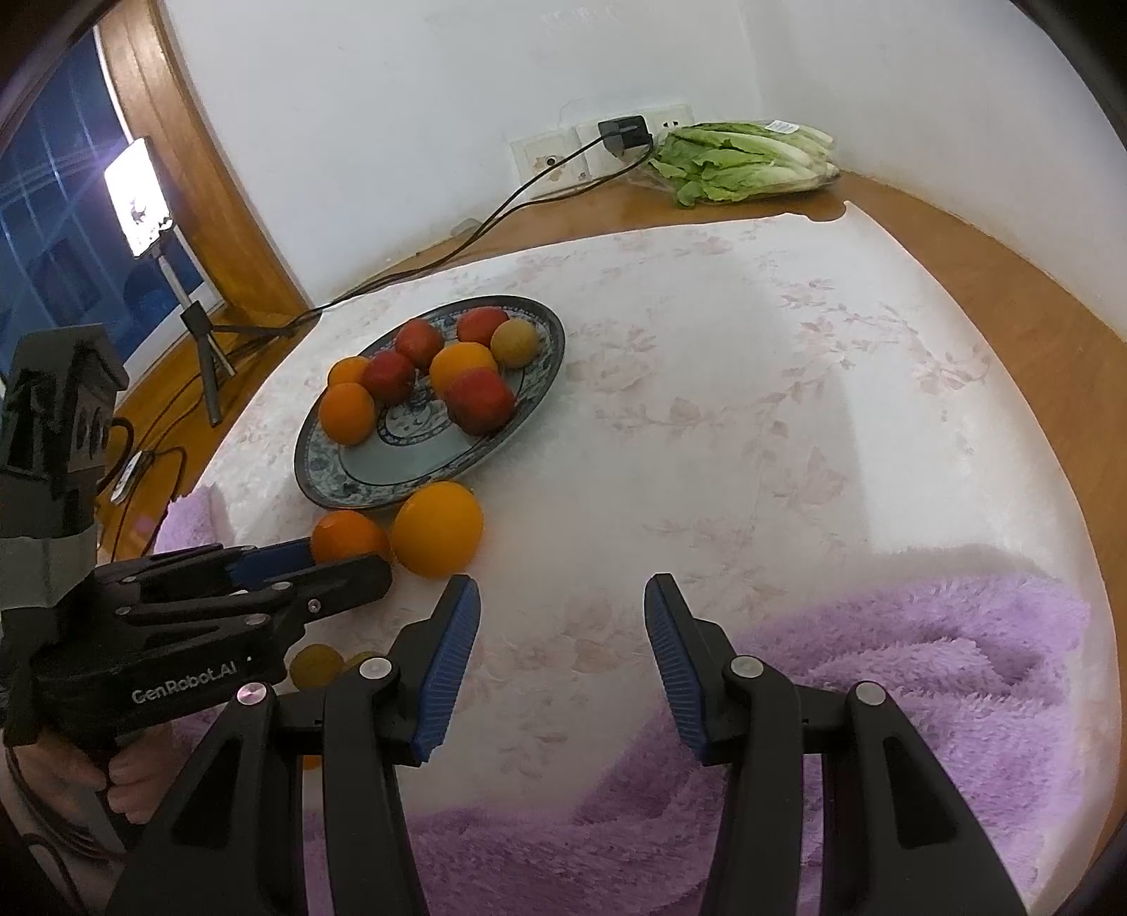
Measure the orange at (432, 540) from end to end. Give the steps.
Actual span ~ 3.8 cm
Endpoints: (415, 573), (461, 486)
Span in pixels = sqrt((461 - 415)**2 + (573 - 486)**2) = 98 px
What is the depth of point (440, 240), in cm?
50.2
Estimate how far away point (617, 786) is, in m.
0.09
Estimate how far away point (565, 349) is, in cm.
24.6
